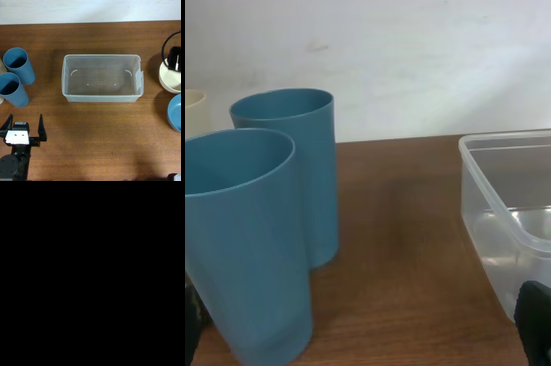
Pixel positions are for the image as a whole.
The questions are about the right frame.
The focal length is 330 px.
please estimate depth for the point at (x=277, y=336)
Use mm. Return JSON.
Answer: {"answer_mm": 233}
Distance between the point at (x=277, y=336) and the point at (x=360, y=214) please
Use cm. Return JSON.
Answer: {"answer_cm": 21.1}
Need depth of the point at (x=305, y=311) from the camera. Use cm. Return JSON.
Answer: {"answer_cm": 25.2}
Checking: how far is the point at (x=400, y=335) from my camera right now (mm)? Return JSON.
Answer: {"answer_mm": 274}
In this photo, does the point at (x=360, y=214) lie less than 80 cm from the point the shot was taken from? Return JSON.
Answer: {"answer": true}
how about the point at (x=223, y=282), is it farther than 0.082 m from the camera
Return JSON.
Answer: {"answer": true}
